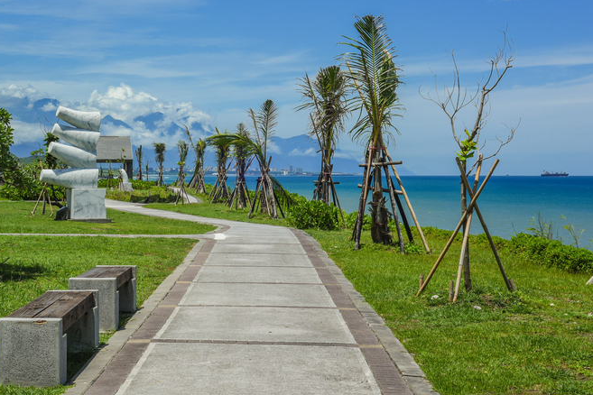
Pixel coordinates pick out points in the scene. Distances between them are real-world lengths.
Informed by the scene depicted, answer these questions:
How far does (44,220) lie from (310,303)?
16.8m

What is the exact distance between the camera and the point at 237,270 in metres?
12.4

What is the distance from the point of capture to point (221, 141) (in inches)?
970

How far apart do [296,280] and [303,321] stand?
313cm

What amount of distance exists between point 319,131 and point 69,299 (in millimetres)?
17878

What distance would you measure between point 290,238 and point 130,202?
81.7 ft

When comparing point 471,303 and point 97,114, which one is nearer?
point 471,303

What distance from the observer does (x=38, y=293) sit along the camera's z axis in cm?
916

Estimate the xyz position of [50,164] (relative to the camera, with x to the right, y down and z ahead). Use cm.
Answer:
(-1180, -156, 3019)

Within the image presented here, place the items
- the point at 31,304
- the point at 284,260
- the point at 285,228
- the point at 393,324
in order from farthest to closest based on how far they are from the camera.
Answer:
the point at 285,228, the point at 284,260, the point at 393,324, the point at 31,304

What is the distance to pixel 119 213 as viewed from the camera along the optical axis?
1158 inches

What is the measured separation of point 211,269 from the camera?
12.5 m

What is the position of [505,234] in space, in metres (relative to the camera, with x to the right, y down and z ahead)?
(12.40, 2.19, 40.16)

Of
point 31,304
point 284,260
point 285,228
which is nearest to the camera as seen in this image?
point 31,304

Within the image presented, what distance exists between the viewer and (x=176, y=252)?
49.5 ft

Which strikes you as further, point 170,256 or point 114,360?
point 170,256

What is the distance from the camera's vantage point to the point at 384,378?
20.0ft

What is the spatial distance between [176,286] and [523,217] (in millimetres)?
53558

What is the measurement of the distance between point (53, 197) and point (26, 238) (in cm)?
1688

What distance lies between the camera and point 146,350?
672 cm

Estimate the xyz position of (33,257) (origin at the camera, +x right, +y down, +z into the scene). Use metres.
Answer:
(-5.39, 1.24, 12.99)

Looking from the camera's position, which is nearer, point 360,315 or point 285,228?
point 360,315

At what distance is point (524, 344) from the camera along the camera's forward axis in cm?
739
